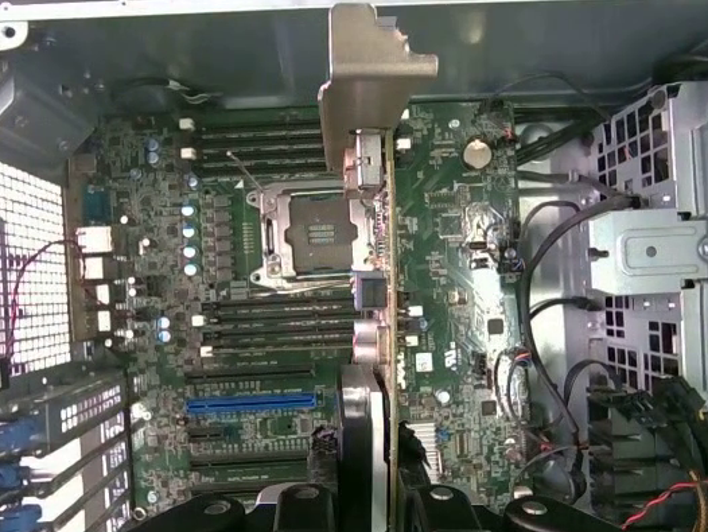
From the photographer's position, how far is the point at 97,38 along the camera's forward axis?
0.253m

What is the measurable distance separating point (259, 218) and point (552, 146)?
22.6 cm

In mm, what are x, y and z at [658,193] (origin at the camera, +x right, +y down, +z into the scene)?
(189, -45, 333)

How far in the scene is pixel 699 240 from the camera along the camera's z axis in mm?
315

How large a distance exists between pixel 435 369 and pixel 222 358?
15.3 centimetres

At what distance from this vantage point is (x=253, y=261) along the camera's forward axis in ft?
1.238

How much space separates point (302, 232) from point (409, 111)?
0.119 metres

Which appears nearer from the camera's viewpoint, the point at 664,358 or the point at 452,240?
the point at 664,358

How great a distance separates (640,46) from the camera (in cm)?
32.0

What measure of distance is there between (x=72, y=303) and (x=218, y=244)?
0.102 meters

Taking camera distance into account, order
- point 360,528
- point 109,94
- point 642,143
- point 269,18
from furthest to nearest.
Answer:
point 642,143 > point 109,94 > point 269,18 > point 360,528

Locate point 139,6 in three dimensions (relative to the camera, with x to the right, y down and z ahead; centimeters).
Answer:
(-9.4, -11.3, 23.3)

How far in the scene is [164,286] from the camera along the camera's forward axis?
373 mm

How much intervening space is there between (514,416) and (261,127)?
0.899 feet

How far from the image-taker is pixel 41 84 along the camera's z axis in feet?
0.862

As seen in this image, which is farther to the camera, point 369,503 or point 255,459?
point 255,459

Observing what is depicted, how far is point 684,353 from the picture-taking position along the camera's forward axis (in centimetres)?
31.4

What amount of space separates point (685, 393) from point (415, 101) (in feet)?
0.848

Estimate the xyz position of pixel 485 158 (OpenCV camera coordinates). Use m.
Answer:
(0.094, -0.077, 0.388)

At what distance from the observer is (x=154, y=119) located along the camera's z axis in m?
0.377

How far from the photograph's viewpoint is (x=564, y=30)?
0.943ft

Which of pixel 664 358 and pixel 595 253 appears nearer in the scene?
pixel 595 253

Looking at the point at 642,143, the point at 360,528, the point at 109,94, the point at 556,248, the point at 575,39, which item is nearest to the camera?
the point at 360,528
